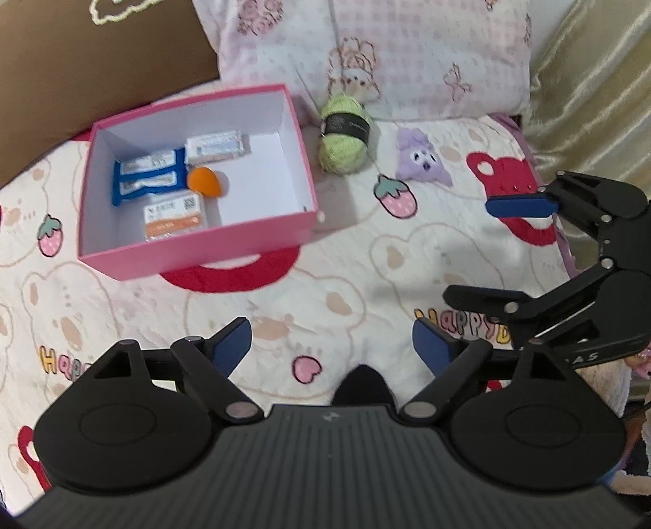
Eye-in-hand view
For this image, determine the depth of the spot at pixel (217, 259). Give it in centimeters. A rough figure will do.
38
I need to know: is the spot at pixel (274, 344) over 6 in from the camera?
yes
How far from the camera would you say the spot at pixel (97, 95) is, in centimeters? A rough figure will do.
35
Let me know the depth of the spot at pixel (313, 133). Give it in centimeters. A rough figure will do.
48
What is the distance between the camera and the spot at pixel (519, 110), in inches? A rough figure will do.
23
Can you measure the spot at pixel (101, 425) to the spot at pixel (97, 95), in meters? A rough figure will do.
0.55
